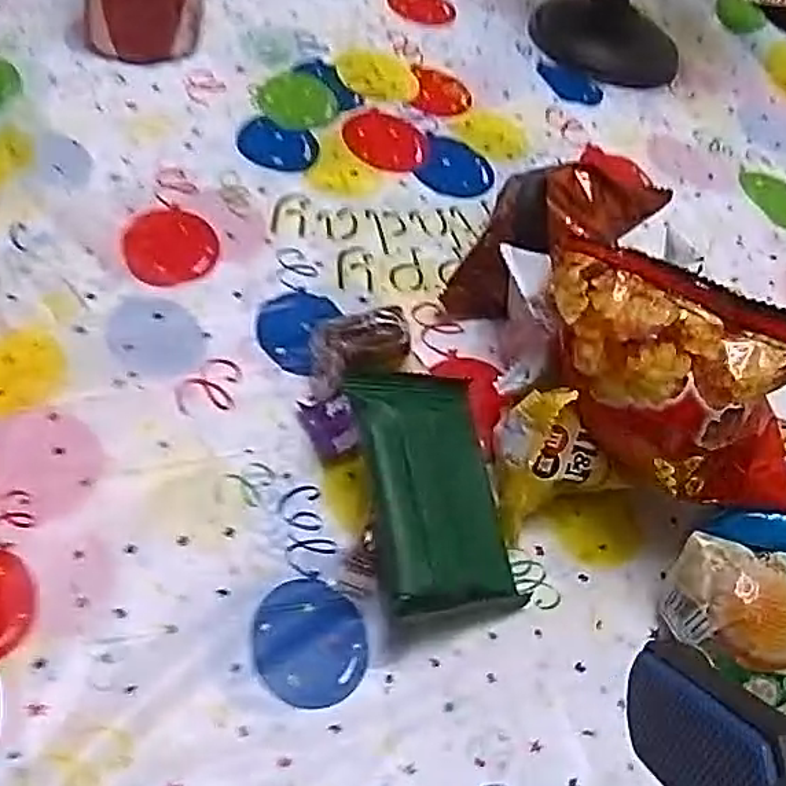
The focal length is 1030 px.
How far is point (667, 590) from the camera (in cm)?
33.9
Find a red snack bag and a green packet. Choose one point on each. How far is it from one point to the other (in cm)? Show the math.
Red snack bag: pixel (672, 363), depth ≈ 31.0 cm
Green packet: pixel (436, 518), depth ≈ 33.5 cm
Offset in the image plane ≈ 8.8 cm
Depth offset = 33.5 - 31.0 = 2.5 cm
Straight-line distance = √(offset in the image plane² + depth offset²) = √(8.8² + 2.5²) = 9.1 cm
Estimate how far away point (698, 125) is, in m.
0.56
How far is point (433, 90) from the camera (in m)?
0.54
